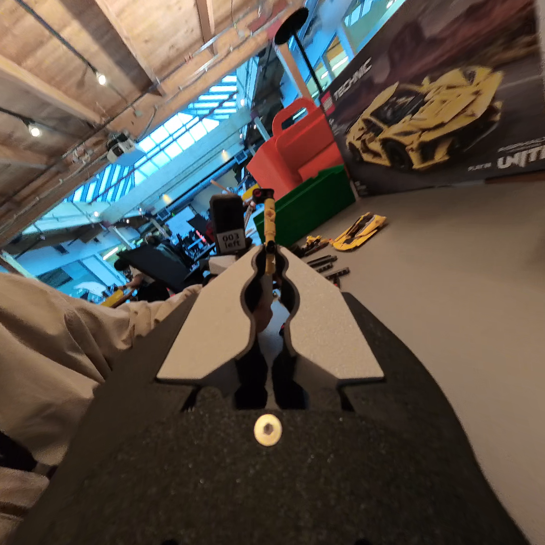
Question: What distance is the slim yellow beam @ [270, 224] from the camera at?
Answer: That's 154 mm.

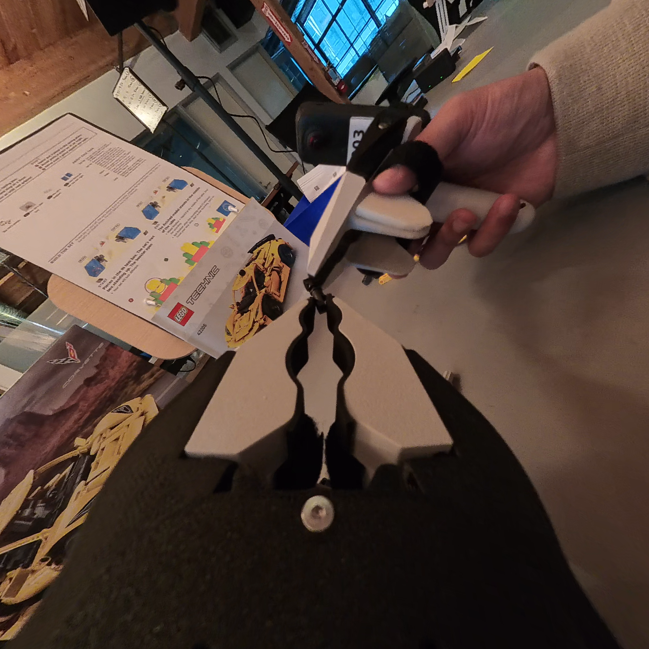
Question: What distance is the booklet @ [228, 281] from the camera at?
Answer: That's 432 mm.

